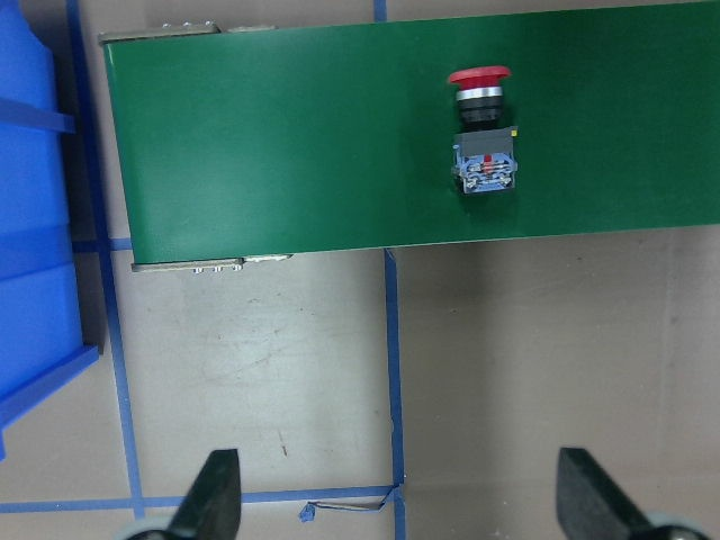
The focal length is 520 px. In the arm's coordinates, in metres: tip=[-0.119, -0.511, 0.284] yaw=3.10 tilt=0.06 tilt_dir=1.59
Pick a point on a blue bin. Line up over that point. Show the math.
Blue bin: pixel (43, 353)
Going straight down, the gripper lands at: (376, 285)
Offset right in the picture ≈ -0.247 m
Offset up in the picture ≈ -0.035 m
Picture right, in the arm's axes = (cos(yaw), sin(yaw)) = (cos(3.10), sin(3.10)) = (-0.999, 0.042)
Picture up, in the arm's axes = (-sin(yaw), cos(yaw)) = (-0.042, -0.999)
Move = offset right * picture right + offset up * picture up = -0.247 * (-0.999, 0.042) + (-0.035) * (-0.042, -0.999) = (0.248, 0.025) m
New position = tip + move = (-0.119, -0.511) + (0.248, 0.025) = (0.129, -0.486) m
Distance to move = sqrt(0.248^2 + 0.025^2) = 0.249 m
Lined up to begin with (within 0.02 m)? 0.249 >= 0.02, so no
